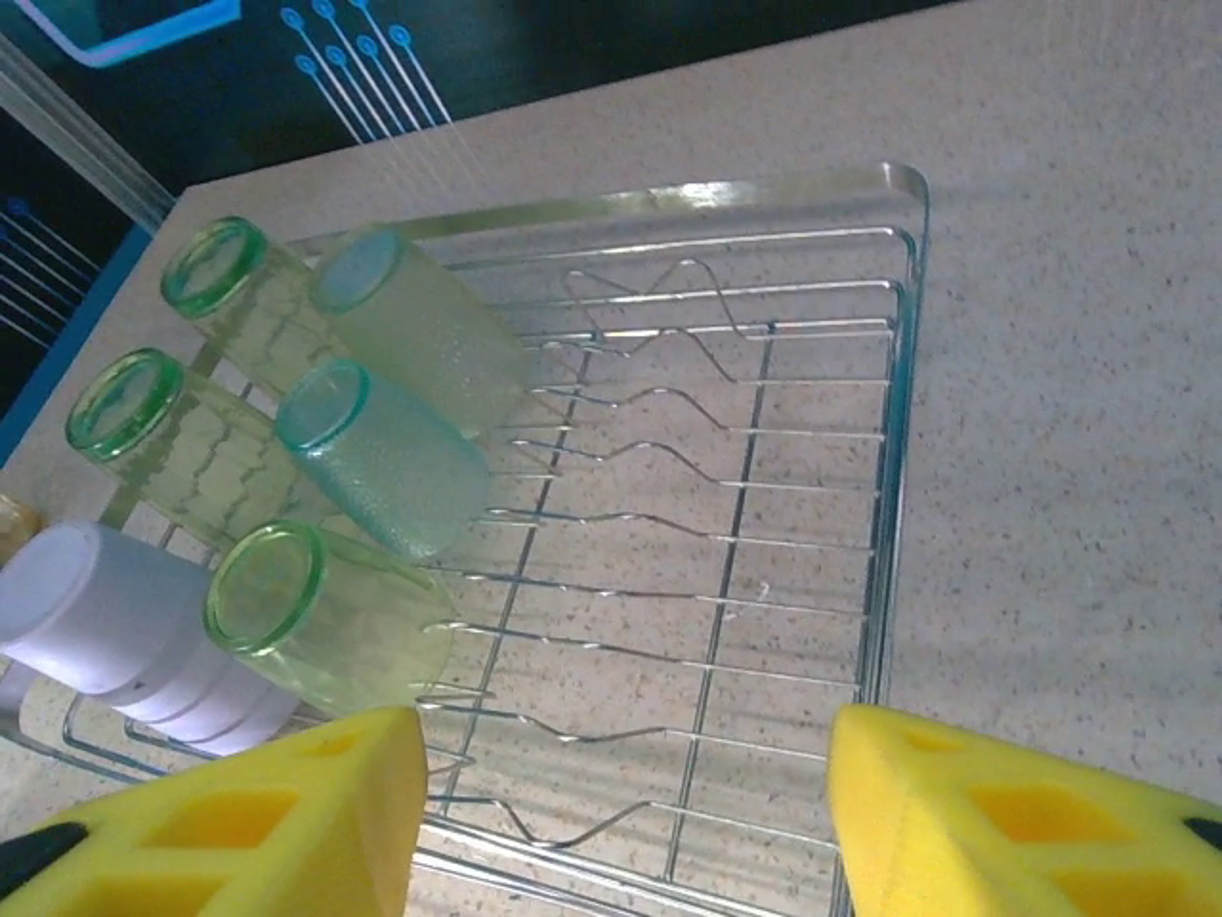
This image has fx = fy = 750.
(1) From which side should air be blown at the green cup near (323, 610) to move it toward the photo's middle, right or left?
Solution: Left.
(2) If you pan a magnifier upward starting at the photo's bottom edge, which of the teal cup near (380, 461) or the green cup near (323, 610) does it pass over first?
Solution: The green cup.
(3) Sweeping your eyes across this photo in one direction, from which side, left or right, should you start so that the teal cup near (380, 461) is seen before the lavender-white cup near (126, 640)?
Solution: Right.
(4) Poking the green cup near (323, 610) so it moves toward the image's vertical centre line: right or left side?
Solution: Left.
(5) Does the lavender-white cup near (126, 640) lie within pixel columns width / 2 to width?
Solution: No.
